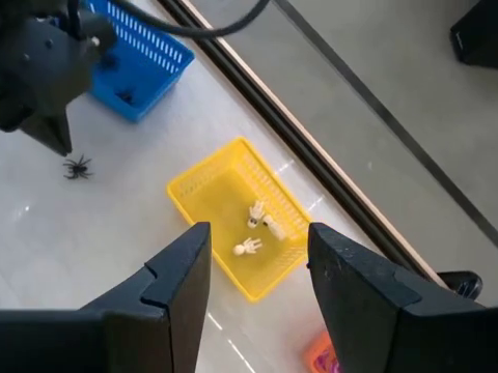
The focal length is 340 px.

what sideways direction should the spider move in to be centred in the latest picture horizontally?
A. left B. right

B

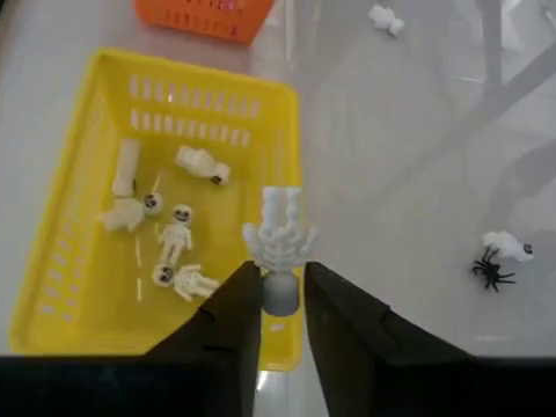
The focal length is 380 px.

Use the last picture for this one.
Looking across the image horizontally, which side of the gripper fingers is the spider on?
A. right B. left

A

